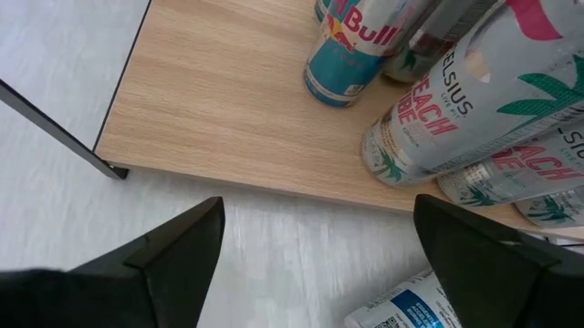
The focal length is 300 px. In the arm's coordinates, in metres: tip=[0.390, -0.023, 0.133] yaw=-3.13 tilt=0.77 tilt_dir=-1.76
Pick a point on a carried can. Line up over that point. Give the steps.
Carried can: at (536, 169)
Going straight down, the gripper lands at: (271, 251)
Offset right in the image ≈ 0.128 m
Offset up in the image ≈ 0.034 m
Image right, in the arm's axes = (cos(yaw), sin(yaw)) = (cos(-3.13), sin(-3.13)) = (-1.000, -0.012)
Image up, in the arm's axes = (-sin(yaw), cos(yaw)) = (0.012, -1.000)
Move = offset right × image right + offset up × image up = 0.128 × (-1.000, -0.012) + 0.034 × (0.012, -1.000) = (-0.128, -0.036) m
Goal = tip + move = (0.390, -0.023) + (-0.128, -0.036) = (0.262, -0.059) m
Distance to move = √((-0.128)² + (-0.036)²) = 0.133 m
Lined up already (within 0.02 m)? 0.133 ≥ 0.02, so no
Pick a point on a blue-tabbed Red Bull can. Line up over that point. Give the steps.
Blue-tabbed Red Bull can: at (366, 26)
Going straight down, the gripper lands at: (271, 251)
Offset right in the image ≈ 0.031 m
Offset up in the image ≈ 0.103 m
Image right, in the arm's axes = (cos(yaw), sin(yaw)) = (cos(-3.13), sin(-3.13)) = (-1.000, -0.012)
Image up, in the arm's axes = (-sin(yaw), cos(yaw)) = (0.012, -1.000)
Move = offset right × image right + offset up × image up = 0.031 × (-1.000, -0.012) + 0.103 × (0.012, -1.000) = (-0.030, -0.103) m
Goal = tip + move = (0.390, -0.023) + (-0.030, -0.103) = (0.360, -0.126) m
Distance to move = √((-0.030)² + (-0.103)²) = 0.107 m
Lined up already (within 0.02 m)? 0.107 ≥ 0.02, so no
